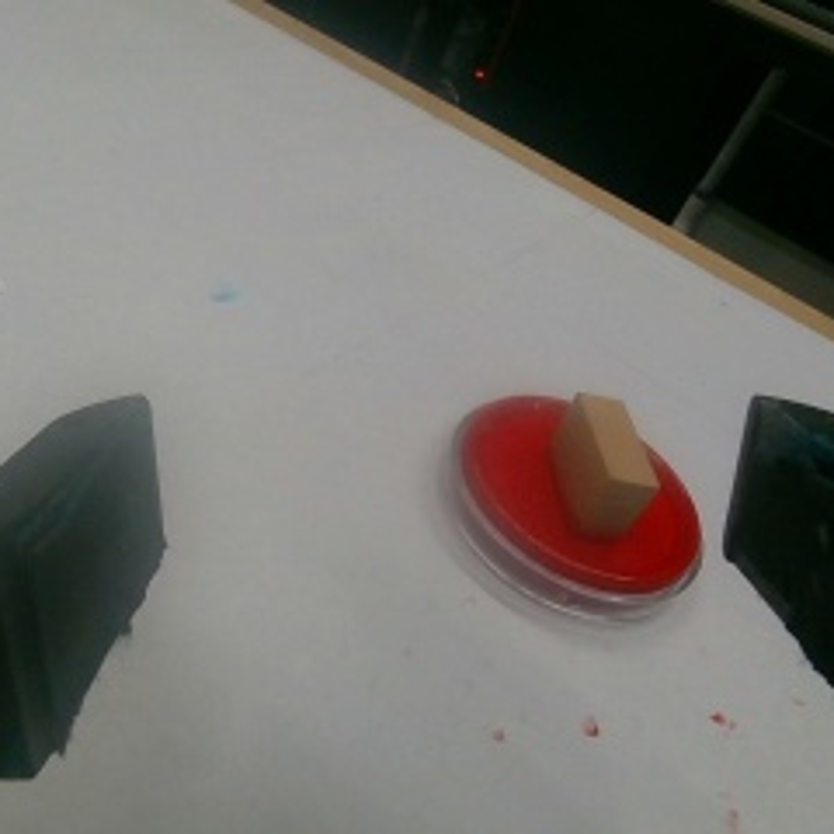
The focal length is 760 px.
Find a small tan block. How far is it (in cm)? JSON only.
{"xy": [602, 463], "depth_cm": 19.5}
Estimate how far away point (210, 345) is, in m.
0.24
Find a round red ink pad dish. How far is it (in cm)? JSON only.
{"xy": [602, 582], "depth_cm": 19.8}
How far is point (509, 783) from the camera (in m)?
0.16
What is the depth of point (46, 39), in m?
0.39
